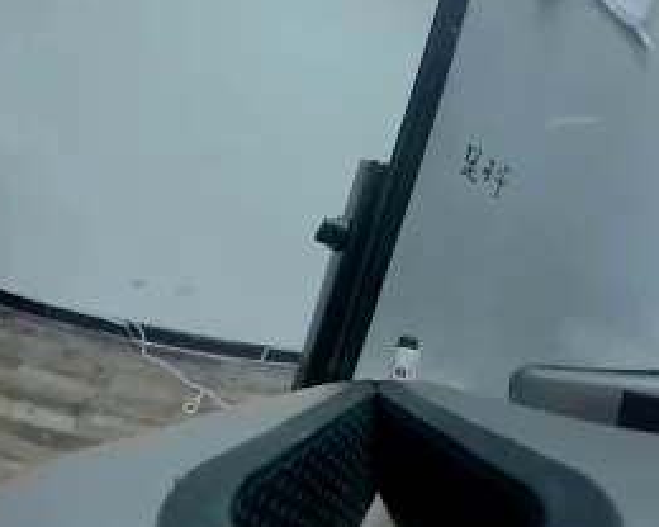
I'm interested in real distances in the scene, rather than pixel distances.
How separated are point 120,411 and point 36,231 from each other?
1.002 metres

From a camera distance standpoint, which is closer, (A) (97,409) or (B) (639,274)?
(B) (639,274)

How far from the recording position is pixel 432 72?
24.7 centimetres

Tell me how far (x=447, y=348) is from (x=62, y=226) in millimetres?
2089

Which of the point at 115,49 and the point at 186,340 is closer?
the point at 115,49

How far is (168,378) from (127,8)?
1.820m

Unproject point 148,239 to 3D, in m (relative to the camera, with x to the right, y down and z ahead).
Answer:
(-0.934, -0.105, 1.913)

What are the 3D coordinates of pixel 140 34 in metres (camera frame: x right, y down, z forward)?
(-0.954, -1.073, 1.581)

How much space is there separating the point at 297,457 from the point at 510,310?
299 millimetres

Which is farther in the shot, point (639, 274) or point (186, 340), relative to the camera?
point (186, 340)

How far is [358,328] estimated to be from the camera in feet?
0.931

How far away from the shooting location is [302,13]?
172.1 centimetres

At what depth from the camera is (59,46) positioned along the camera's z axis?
1497 mm

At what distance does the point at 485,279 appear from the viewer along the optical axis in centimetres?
30.7

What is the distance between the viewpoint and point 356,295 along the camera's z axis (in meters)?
0.274

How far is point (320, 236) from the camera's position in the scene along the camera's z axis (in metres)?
0.266

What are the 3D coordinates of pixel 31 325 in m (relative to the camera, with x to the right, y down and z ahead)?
(-1.607, 0.380, 1.859)

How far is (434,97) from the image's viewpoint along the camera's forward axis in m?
0.253

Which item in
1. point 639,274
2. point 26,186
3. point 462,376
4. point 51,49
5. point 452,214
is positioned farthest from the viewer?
point 26,186

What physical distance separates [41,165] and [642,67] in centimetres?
225.9

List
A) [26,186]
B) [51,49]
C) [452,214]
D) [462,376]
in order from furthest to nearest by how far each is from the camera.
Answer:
[26,186]
[51,49]
[462,376]
[452,214]

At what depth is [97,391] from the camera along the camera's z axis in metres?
1.617

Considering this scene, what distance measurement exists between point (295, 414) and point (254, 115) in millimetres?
1946
